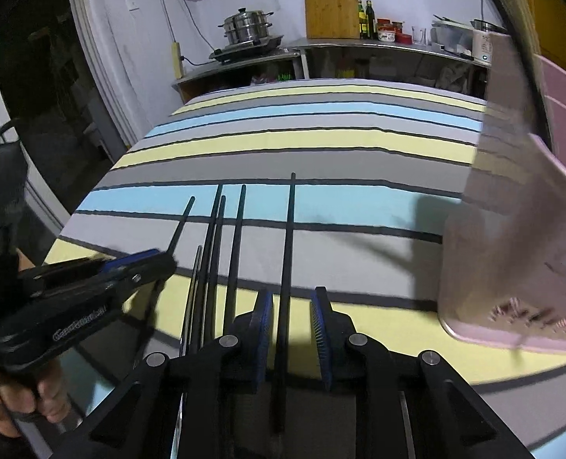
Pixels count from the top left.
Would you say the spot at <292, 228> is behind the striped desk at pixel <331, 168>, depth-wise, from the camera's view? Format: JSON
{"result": false}
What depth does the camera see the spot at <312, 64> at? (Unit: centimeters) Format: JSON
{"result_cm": 103.1}
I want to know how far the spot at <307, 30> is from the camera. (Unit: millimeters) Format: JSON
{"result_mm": 1051}
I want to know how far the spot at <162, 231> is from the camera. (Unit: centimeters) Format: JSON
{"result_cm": 20.2}
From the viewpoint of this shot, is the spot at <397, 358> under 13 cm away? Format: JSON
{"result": true}
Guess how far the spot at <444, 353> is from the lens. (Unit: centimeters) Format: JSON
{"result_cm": 9.4}
